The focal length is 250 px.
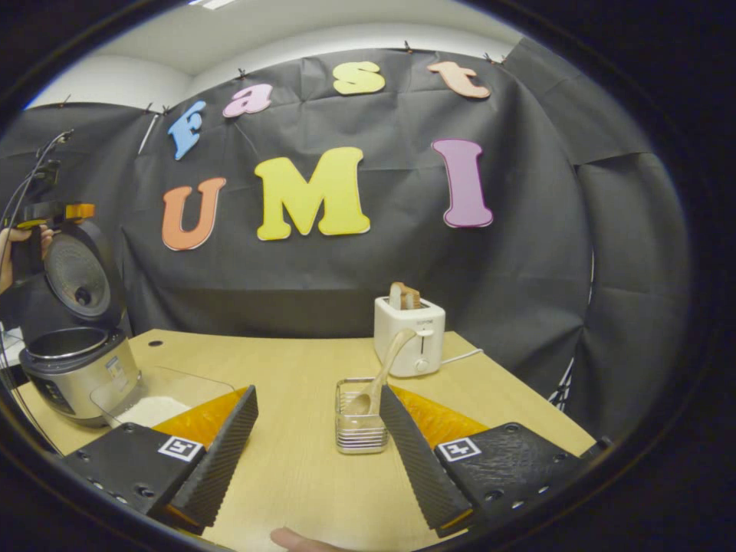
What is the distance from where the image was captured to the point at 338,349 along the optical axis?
2.203 ft

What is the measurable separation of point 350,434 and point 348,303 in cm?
49.3

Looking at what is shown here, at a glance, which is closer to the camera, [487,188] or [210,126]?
[487,188]

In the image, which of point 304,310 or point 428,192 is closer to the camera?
point 428,192

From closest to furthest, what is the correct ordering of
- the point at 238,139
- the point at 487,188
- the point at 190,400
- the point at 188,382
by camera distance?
the point at 190,400
the point at 188,382
the point at 487,188
the point at 238,139

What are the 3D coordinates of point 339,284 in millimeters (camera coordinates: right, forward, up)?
(-81, 722, -25)

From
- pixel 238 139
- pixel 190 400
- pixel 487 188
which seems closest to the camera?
pixel 190 400

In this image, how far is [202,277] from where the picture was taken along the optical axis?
0.74 metres

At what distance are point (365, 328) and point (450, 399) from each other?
1.311ft

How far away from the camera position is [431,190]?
661mm

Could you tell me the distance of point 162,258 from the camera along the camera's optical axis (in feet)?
2.43

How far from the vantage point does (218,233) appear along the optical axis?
741 millimetres

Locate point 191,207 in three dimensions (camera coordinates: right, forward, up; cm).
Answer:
(-63.8, 75.0, 31.8)

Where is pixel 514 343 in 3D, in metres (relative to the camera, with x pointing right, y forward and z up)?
(0.475, 0.674, -0.216)

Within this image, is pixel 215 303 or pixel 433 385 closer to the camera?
pixel 433 385

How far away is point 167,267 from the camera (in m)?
0.74

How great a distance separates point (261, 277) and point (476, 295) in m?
0.66

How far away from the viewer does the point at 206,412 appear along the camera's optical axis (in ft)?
0.28

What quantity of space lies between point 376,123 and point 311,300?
0.68 metres

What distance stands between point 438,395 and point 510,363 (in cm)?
41.8

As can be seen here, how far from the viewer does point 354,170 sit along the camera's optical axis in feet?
2.27

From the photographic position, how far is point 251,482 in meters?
0.17

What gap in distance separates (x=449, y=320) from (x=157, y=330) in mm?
1107
